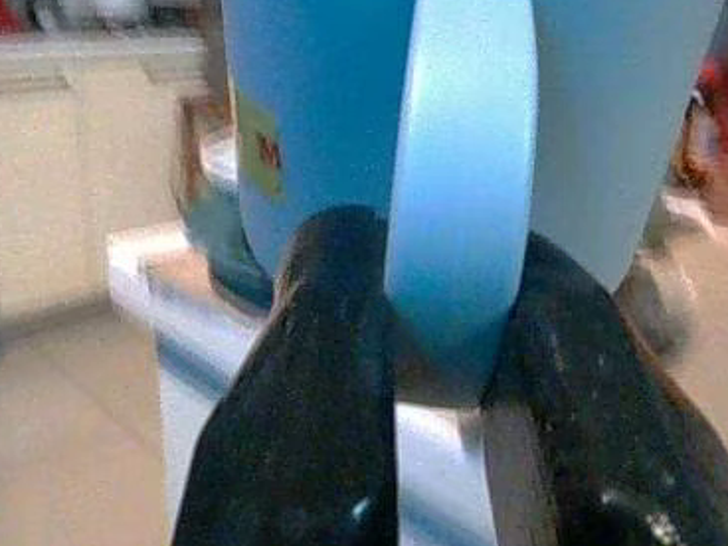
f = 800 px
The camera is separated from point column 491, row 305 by 0.075 meters.
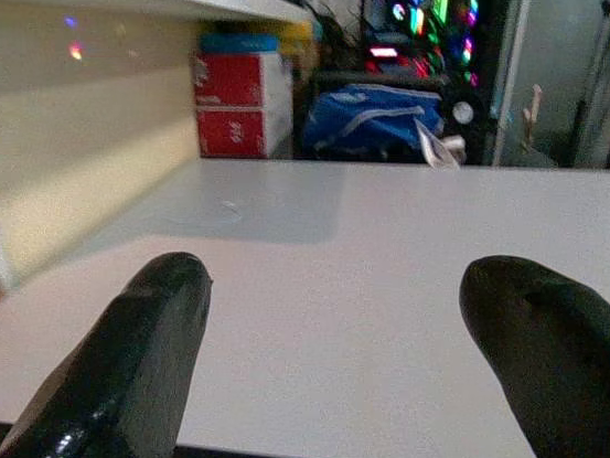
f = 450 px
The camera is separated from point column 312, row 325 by 0.377 meters.
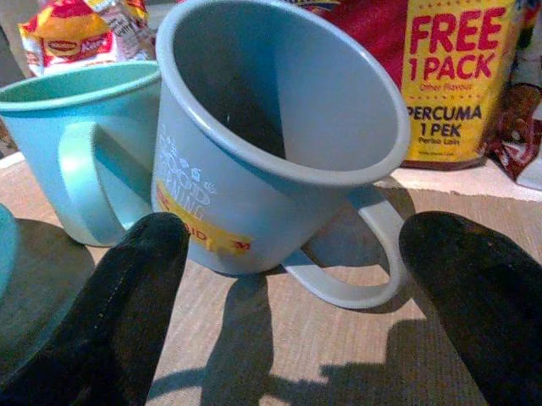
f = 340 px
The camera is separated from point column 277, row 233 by 0.112 meters.
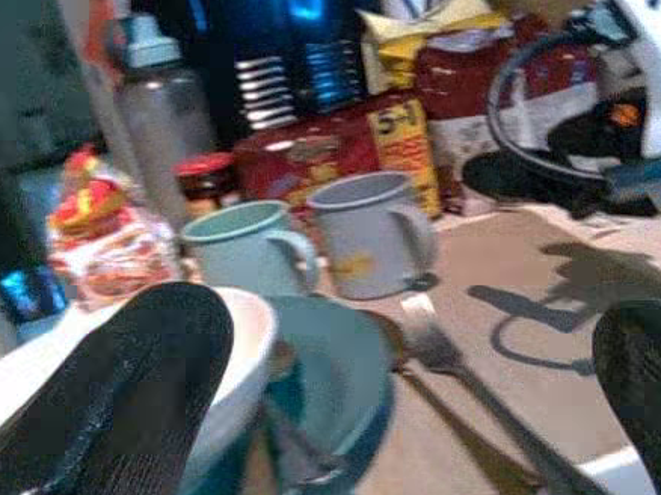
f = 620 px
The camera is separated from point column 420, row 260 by 0.450 meters.
